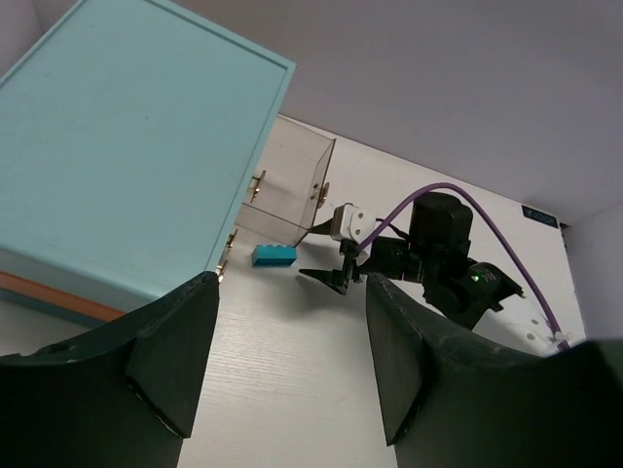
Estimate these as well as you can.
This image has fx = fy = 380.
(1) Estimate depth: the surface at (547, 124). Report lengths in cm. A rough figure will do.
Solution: 69cm.
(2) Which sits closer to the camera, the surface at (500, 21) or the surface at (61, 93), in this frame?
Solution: The surface at (61, 93).
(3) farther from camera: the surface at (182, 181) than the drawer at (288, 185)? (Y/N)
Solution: N.
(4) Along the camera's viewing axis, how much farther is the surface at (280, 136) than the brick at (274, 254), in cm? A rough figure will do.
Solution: 13cm.
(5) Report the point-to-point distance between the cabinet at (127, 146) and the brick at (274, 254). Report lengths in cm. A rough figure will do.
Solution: 28cm.
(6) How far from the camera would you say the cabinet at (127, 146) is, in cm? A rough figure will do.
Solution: 34cm.
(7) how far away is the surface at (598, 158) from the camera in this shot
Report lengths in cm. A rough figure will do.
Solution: 74cm.
